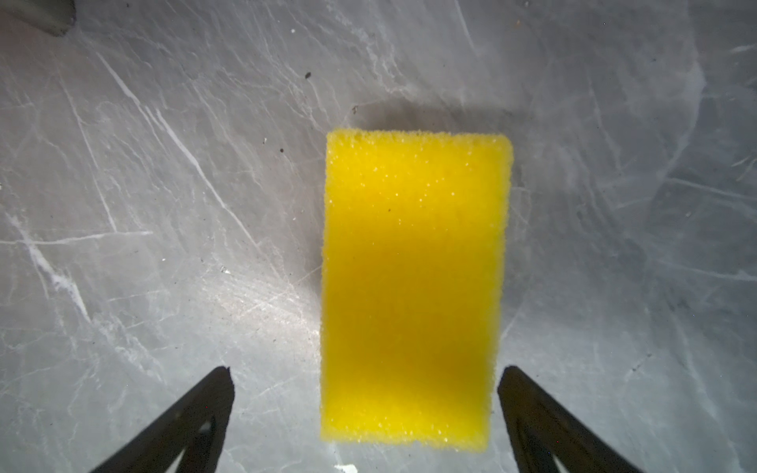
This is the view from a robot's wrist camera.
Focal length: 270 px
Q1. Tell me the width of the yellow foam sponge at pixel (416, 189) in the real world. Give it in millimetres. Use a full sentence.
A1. The estimated width of the yellow foam sponge at pixel (416, 189) is 73 mm.

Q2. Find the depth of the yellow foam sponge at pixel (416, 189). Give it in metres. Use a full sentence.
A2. The yellow foam sponge at pixel (416, 189) lies at roughly 0.106 m from the camera.

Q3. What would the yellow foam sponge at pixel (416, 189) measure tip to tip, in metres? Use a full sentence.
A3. Tip to tip, the yellow foam sponge at pixel (416, 189) measures about 0.119 m.

